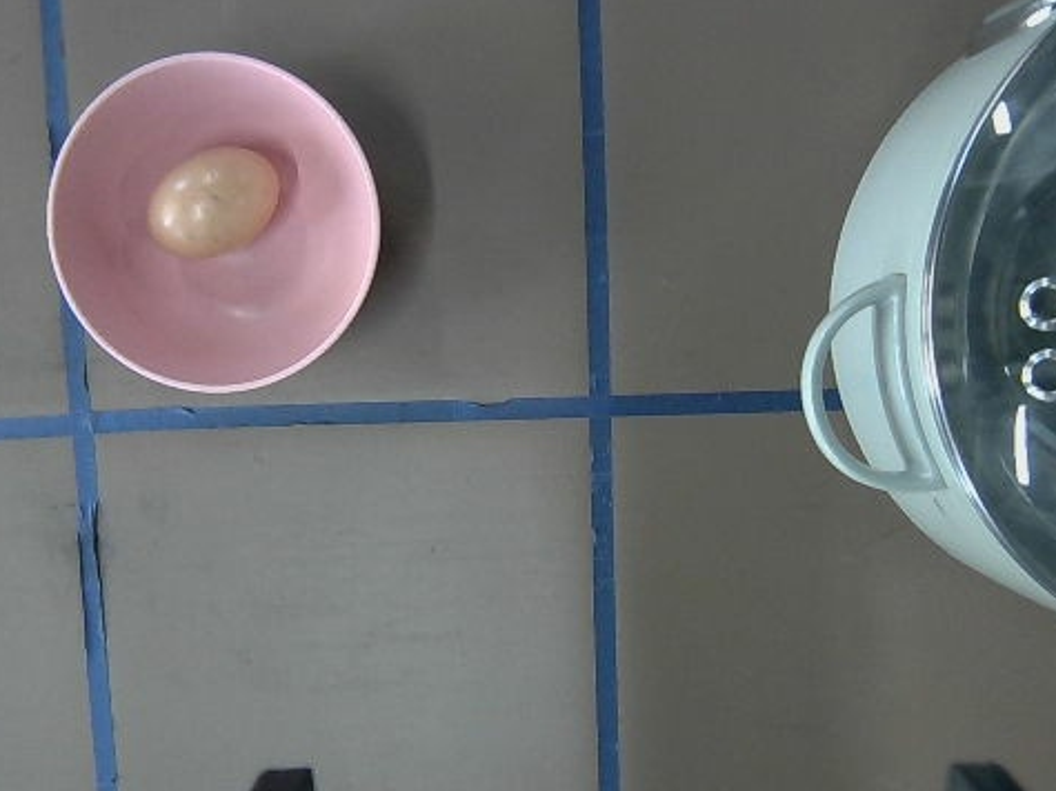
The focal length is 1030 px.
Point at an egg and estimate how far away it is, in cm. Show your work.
Location: (216, 196)
Edges: (152, 235), (276, 173)
Apparent size = √((276 - 152)² + (235 - 173)²) = 139 px
Actual size ≈ 5.8 cm
Distance = focal length × actual size / apparent size = 1030 × 5.8 / 139 = 43.0 cm
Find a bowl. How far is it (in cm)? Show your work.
Location: (261, 329)
Edges: (213, 54), (213, 392)
Apparent size = 392 - 54 = 338 px
Actual size ≈ 13.5 cm
Distance = focal length × actual size / apparent size = 1030 × 13.5 / 338 = 41.1 cm
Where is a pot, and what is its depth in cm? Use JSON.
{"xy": [894, 263], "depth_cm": 34.8}
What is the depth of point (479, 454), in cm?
47.1
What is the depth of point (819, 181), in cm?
45.4
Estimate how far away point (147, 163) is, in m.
0.44
